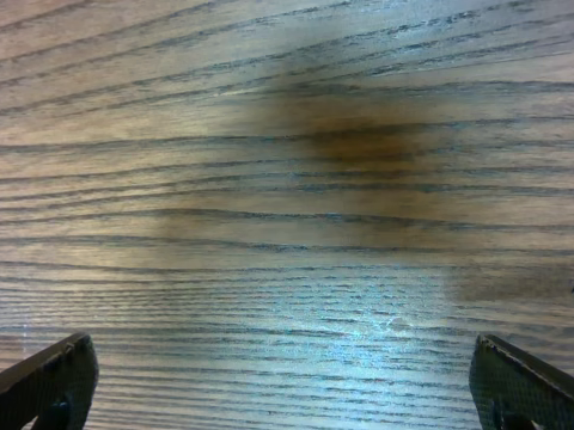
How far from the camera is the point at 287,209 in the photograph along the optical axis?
0.113m

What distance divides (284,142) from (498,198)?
59mm

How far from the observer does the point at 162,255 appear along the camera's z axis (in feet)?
0.408

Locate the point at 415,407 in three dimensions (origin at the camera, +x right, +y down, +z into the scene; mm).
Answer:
(41, 62, 125)

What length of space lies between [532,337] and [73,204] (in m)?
0.146

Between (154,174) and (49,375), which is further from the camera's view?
(154,174)

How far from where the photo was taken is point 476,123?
0.099 metres

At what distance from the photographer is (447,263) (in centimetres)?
11.0

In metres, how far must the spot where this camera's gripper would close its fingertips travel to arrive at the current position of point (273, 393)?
0.046

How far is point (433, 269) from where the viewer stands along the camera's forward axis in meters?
0.111

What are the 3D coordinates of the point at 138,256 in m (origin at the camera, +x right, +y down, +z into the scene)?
(-0.049, 0.013, 0.126)

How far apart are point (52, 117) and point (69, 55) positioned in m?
0.020

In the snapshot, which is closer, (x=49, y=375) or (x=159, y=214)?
(x=49, y=375)

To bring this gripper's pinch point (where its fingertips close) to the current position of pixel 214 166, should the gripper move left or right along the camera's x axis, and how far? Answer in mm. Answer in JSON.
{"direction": "left", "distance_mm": 20}

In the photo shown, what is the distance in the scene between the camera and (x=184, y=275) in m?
0.125

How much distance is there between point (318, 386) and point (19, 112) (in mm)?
129

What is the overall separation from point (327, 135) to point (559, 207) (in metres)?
0.063

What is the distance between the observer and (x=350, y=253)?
0.114 metres

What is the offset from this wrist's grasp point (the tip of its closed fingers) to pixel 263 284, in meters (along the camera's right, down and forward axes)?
(-0.006, -0.013, 0.026)

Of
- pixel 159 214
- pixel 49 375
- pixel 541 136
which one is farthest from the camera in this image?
pixel 159 214

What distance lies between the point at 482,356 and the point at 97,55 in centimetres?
12.9

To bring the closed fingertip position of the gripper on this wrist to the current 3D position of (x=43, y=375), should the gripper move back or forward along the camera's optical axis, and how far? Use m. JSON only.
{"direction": "back", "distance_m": 0.021}

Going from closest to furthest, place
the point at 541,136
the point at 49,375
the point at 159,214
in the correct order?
the point at 49,375 < the point at 541,136 < the point at 159,214

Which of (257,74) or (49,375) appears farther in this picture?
(257,74)

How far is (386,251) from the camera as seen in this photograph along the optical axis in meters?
0.112

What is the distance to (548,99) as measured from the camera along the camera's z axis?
0.094 m

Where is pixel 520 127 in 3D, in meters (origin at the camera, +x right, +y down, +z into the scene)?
(0.058, -0.022, 0.097)
